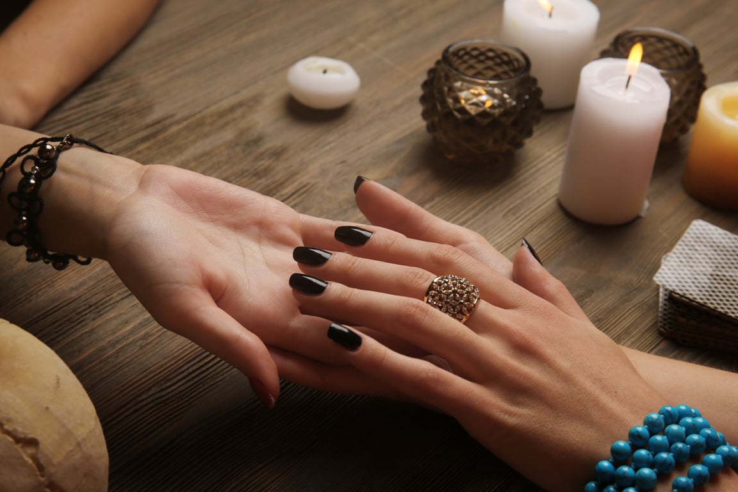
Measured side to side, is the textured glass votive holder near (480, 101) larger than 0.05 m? Yes
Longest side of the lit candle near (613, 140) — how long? Roughly 0.105 m
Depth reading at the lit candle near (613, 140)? Roughly 0.616 m
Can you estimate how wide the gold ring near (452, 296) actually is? Roughly 0.020 m
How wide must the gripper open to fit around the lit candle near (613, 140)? Roughly 0.053 m
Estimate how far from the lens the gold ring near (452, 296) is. Roughly 0.529 m
